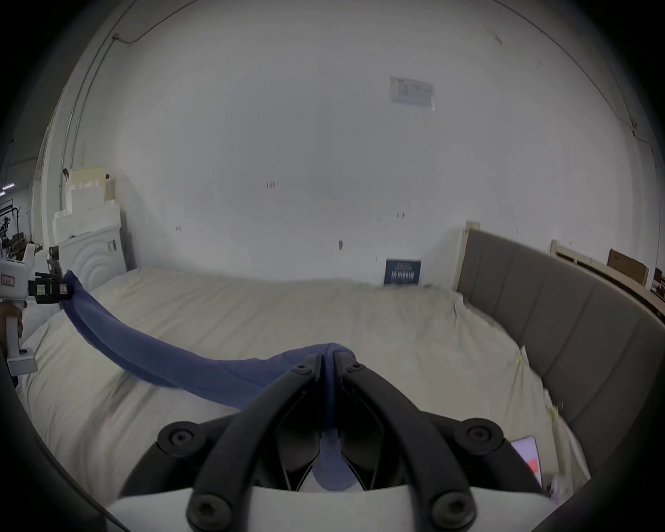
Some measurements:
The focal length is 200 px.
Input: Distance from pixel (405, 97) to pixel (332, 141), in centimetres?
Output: 42.4 centimetres
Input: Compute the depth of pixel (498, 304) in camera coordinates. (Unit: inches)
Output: 20.1 inches
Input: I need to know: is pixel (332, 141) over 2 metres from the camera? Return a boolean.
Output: false
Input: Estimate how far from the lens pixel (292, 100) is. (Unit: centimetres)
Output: 73.0 centimetres
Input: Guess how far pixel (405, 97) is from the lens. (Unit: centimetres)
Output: 68.5 centimetres
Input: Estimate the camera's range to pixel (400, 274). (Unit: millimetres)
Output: 948 millimetres
